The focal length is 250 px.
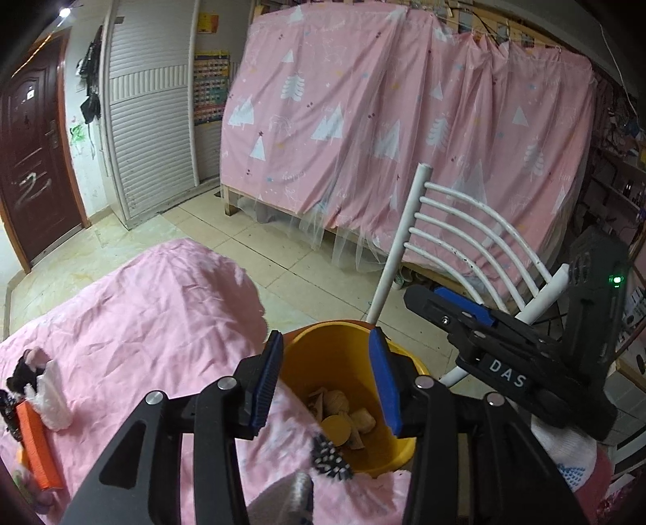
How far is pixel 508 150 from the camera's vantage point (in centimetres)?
75.5

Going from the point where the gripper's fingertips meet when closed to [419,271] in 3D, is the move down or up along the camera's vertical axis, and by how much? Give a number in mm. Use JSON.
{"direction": "up", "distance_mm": 51}

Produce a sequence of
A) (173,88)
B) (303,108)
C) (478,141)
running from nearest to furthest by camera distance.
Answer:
(478,141) → (303,108) → (173,88)

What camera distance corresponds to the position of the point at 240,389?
0.250ft

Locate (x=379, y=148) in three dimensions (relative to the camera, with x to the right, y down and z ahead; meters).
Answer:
(0.273, -0.627, 1.097)

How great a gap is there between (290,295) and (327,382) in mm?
826

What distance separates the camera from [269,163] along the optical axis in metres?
1.31

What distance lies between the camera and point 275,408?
17.2cm

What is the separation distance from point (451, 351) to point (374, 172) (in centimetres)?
99.2

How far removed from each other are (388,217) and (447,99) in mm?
669

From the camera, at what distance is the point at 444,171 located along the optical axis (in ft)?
3.29

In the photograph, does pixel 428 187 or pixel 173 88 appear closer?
pixel 428 187

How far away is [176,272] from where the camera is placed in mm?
249

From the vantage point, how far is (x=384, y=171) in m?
1.14

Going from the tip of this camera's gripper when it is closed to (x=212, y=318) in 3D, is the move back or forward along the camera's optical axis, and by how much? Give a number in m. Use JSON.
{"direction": "forward", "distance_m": 0.087}

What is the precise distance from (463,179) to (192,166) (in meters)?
2.04

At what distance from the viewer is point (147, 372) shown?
0.557ft

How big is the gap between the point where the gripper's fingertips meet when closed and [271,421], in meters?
0.09

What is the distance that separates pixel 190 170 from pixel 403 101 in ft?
5.85

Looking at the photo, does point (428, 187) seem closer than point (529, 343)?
No

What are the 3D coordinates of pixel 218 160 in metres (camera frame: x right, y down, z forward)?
(-1.015, -1.098, 2.040)

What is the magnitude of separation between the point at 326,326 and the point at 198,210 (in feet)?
6.09

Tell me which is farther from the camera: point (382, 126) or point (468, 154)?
point (382, 126)

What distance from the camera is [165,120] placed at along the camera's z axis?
1.32 meters

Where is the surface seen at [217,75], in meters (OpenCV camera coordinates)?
(-0.923, -1.727, 1.469)

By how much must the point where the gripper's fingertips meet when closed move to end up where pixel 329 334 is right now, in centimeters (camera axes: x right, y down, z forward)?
(0.9, 6.0, 26.0)

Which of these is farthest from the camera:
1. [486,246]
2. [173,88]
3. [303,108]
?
[173,88]
